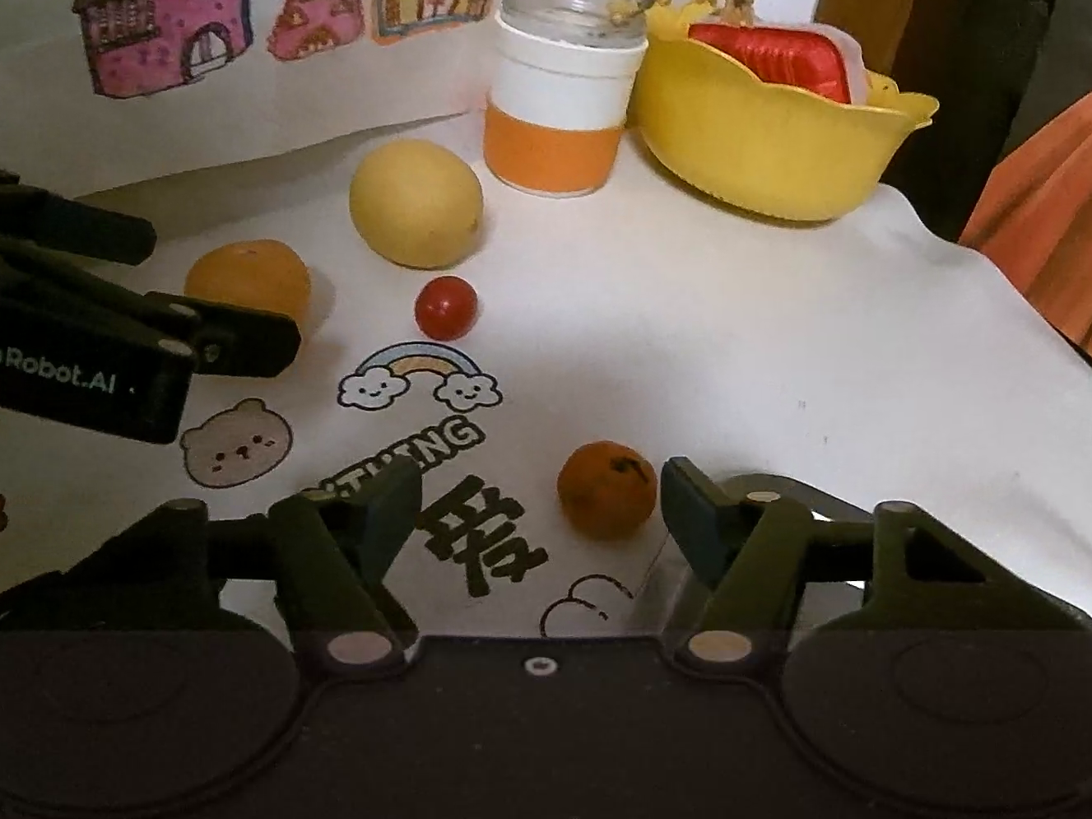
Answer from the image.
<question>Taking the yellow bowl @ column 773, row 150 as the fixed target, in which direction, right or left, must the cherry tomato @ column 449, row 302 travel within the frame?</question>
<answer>Right</answer>
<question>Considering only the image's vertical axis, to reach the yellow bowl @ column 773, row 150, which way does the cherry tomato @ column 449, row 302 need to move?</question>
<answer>Up</answer>
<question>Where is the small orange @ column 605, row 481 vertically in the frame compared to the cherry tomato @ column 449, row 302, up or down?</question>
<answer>Down</answer>
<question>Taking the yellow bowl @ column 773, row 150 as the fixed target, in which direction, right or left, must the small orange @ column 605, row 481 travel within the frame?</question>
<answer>Right</answer>
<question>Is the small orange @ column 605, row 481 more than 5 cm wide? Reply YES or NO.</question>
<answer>NO</answer>
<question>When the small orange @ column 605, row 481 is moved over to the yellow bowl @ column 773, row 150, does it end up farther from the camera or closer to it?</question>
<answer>Farther</answer>
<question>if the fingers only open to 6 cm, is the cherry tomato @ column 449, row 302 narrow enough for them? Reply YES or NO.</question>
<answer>YES</answer>
